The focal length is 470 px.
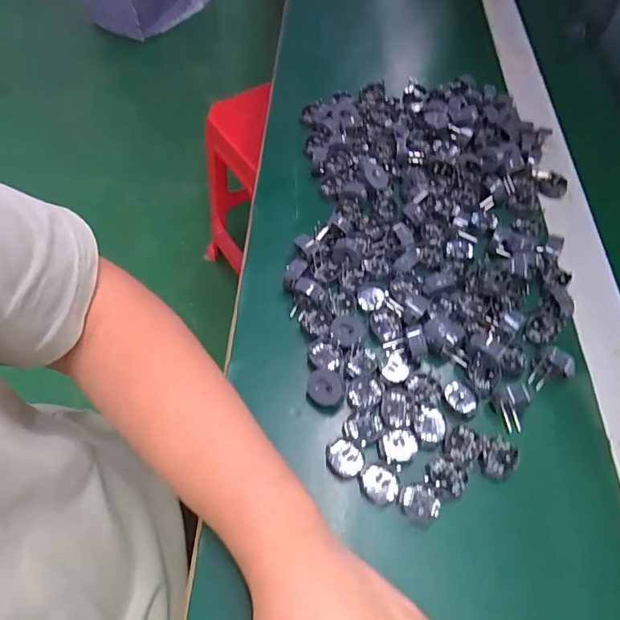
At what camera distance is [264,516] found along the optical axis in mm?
271

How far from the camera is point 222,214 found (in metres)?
1.254

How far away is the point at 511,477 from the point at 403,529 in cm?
8.7

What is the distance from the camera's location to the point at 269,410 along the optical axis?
364 mm

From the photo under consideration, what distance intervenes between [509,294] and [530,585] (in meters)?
0.225

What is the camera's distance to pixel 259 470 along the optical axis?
0.948ft

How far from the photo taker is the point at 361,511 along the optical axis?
327mm

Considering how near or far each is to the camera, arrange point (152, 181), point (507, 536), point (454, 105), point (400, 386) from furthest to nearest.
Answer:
point (152, 181) → point (454, 105) → point (400, 386) → point (507, 536)

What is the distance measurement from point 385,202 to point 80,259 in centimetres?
28.5

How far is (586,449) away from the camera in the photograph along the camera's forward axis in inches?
13.77

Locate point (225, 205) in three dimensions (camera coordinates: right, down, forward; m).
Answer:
(-0.223, -0.273, 1.226)

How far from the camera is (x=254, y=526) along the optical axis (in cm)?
26.9

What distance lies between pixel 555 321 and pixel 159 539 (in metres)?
0.370

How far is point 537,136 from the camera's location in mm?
504

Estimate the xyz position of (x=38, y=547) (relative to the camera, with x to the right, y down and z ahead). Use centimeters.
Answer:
(-16.3, 14.2, 28.0)

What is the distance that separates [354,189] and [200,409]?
26.4 centimetres

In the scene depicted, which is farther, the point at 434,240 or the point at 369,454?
the point at 434,240

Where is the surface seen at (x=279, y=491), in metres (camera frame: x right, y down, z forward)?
(-0.019, 0.109, 0.282)

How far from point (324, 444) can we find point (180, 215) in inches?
48.55

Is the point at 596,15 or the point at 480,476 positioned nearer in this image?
the point at 480,476

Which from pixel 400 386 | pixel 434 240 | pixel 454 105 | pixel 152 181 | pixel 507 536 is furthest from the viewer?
pixel 152 181

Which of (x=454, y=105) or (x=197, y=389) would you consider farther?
(x=454, y=105)

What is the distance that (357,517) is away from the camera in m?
0.325
